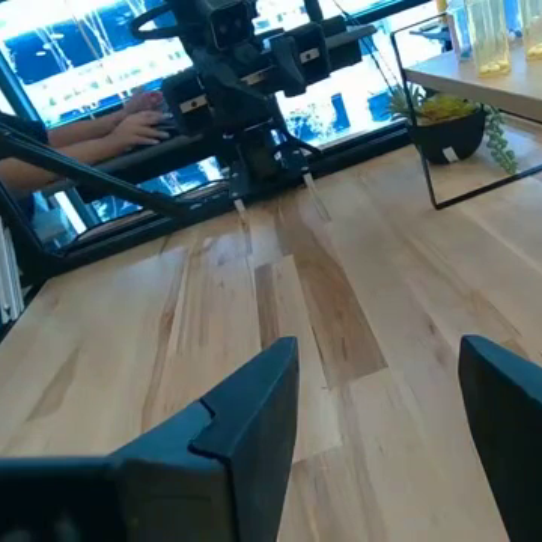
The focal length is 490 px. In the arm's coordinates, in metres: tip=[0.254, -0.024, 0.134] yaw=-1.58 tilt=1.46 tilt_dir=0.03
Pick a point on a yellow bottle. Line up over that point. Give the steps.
Yellow bottle: at (497, 57)
Spot straight below the gripper: below the picture
Gap right in the picture: about 0.101 m
Gap up in the picture: about 0.265 m
Picture right, in the arm's axes = (cos(yaw), sin(yaw)) = (cos(-1.58), sin(-1.58)) = (-0.009, -1.000)
Picture up, in the arm's axes = (-sin(yaw), cos(yaw)) = (1.000, -0.009)
Move = gap right * picture right + gap up * picture up = 0.101 * (-0.009, -1.000) + 0.265 * (1.000, -0.009) = (0.264, -0.103) m
Goal = tip + move = (0.254, -0.024) + (0.264, -0.103) = (0.518, -0.127) m
Distance to move = sqrt(0.264^2 + (-0.103)^2) = 0.283 m
Already lined up (within 0.02 m)? 0.283 >= 0.02, so no
